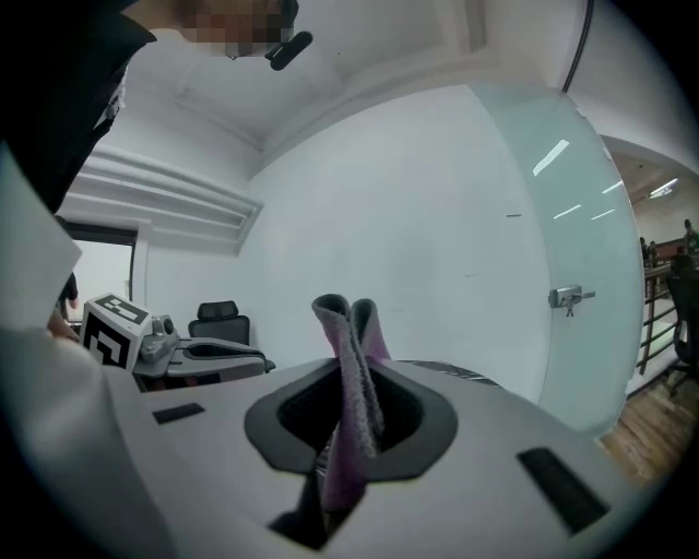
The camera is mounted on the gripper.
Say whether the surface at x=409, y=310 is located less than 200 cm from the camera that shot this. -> yep
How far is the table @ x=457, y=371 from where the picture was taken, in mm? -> 604 mm
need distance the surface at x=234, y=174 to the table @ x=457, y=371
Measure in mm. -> 2533 mm
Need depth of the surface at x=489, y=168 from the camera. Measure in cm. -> 63.3 cm
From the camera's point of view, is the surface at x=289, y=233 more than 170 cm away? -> nope
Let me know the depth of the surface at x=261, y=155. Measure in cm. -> 160.9 cm
